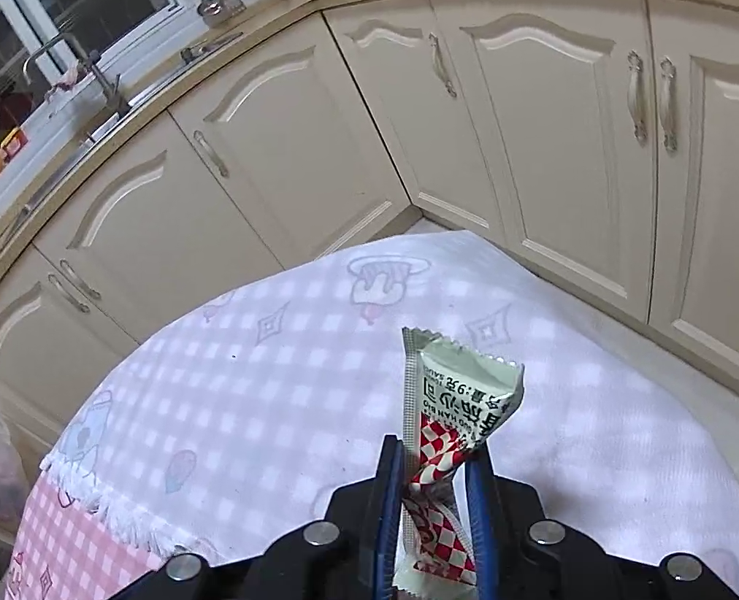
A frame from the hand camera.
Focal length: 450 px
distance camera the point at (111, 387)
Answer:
Approximately 0.341 m.
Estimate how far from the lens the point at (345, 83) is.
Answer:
The depth is 1.071 m.
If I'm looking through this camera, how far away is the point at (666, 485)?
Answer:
The camera is 0.132 m from the point at (666, 485).
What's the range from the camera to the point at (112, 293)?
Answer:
0.973 m from the camera.
